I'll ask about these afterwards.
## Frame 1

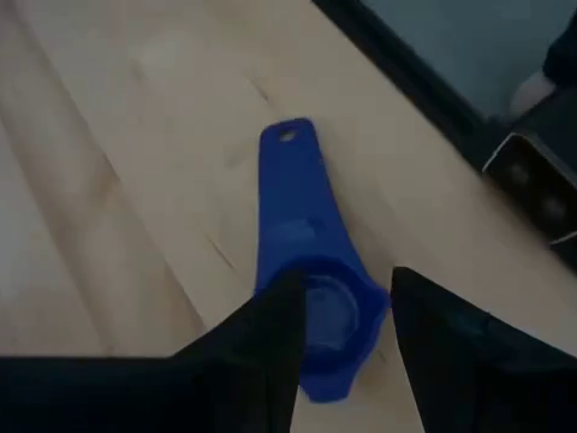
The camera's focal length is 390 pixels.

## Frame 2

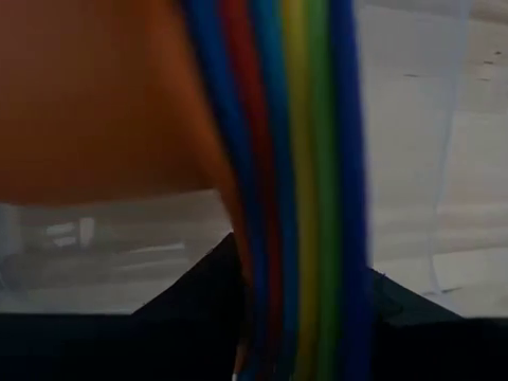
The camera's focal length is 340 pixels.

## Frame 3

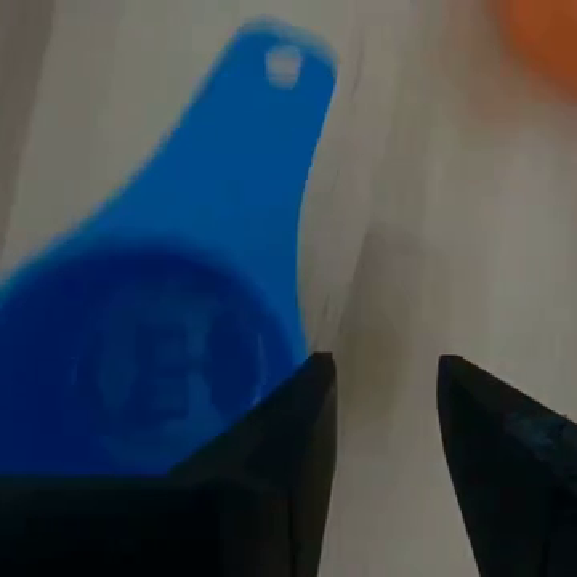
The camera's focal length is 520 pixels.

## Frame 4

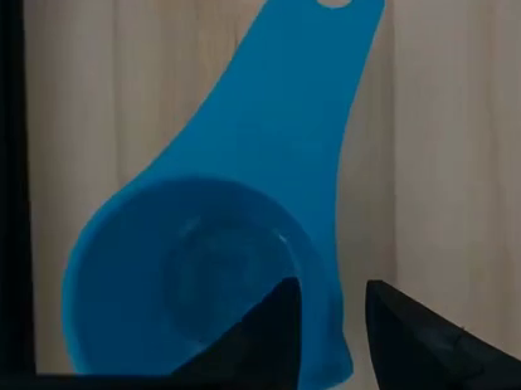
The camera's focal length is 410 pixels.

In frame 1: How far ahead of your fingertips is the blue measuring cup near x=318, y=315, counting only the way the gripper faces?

Something like 4.9 cm.

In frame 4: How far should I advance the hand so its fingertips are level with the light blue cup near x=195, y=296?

1.8 cm in the pointing direction.

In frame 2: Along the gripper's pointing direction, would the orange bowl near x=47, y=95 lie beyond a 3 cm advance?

no

